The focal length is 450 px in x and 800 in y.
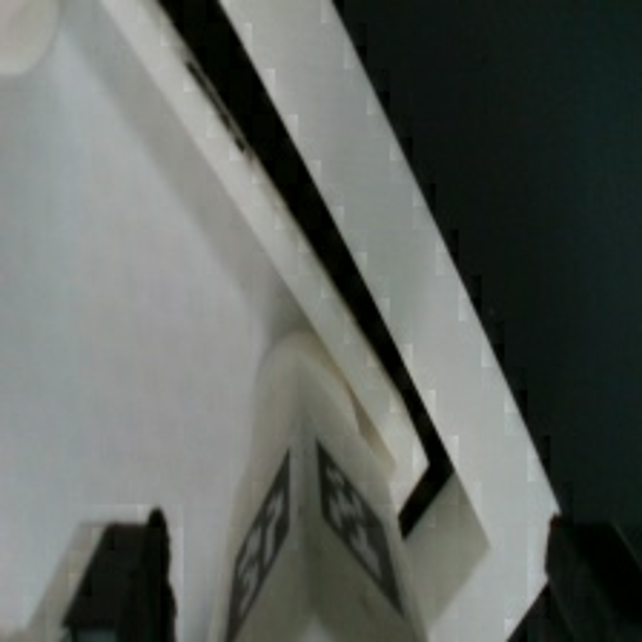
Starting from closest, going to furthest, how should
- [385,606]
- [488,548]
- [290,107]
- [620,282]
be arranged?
[385,606]
[290,107]
[488,548]
[620,282]

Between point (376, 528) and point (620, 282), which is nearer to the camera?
point (376, 528)

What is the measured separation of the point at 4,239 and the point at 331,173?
101 millimetres

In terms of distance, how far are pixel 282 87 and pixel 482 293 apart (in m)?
0.082

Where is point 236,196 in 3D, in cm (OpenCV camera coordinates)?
(-2.2, -1.7, 11.4)

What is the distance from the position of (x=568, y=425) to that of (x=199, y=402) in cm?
13.3

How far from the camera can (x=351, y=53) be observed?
0.375 feet

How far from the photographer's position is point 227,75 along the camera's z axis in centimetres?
13.4

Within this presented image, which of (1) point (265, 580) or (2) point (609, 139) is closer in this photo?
(1) point (265, 580)

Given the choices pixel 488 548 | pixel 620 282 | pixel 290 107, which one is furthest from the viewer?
pixel 620 282

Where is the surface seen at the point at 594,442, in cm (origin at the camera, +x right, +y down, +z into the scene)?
(10.0, 2.7, 16.9)

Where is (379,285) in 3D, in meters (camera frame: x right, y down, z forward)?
(0.015, -0.005, 0.123)

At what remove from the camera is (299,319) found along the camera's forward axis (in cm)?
14.8

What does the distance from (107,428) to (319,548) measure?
105mm

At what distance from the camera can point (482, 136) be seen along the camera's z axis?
0.148 meters

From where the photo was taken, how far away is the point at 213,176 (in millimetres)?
139

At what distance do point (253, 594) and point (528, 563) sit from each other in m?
0.098

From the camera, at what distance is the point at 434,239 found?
123mm

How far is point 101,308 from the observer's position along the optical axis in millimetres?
142

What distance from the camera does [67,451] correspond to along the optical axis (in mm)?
148

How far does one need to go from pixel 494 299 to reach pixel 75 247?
136 millimetres

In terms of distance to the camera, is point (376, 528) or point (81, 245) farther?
point (81, 245)

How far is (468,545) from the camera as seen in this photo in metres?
0.144
